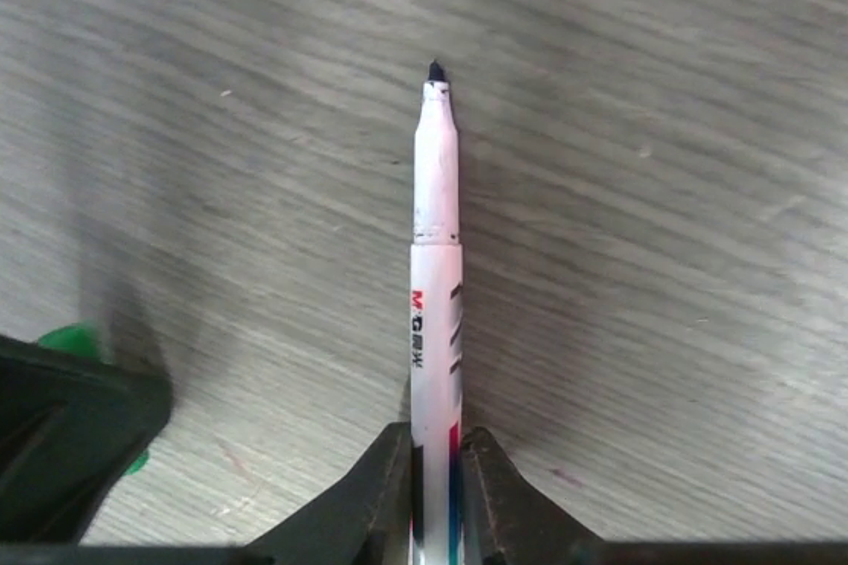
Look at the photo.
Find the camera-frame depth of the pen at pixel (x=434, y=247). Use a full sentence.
The scene depth at the pen is 12 cm.

